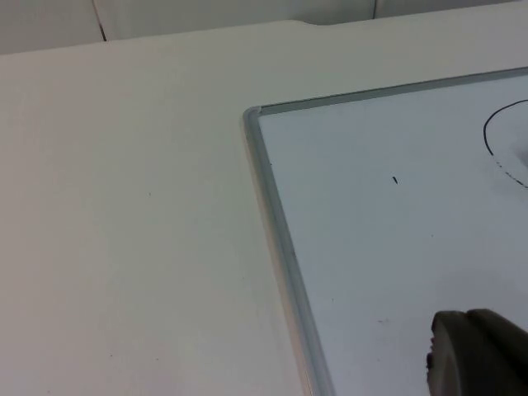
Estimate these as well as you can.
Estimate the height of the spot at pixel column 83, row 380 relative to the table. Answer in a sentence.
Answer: Its height is 0.0 cm.
